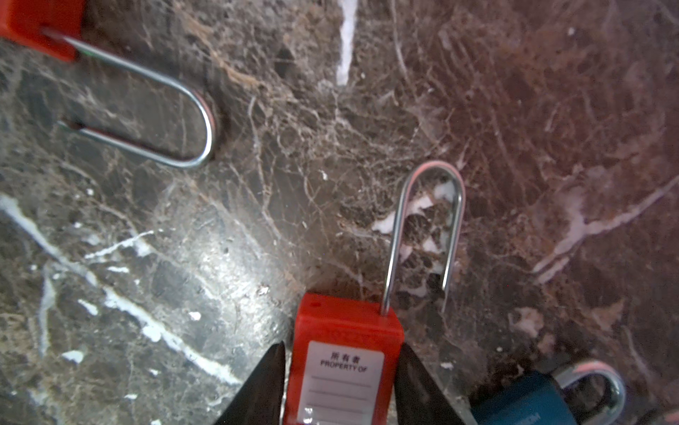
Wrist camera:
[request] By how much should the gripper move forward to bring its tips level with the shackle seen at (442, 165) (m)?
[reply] ~0.031 m
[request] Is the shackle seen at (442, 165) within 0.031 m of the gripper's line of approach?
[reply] nope
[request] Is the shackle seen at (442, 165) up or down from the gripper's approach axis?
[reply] up
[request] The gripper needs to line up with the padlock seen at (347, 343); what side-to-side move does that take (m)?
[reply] 0.005 m right
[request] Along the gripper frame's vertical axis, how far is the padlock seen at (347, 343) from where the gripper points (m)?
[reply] 0.016 m up
